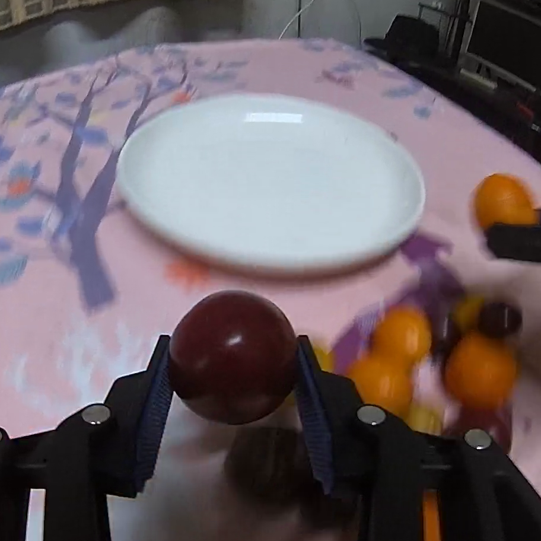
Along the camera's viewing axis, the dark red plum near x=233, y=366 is 0.09 m out.
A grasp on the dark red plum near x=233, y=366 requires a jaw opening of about 0.04 m.
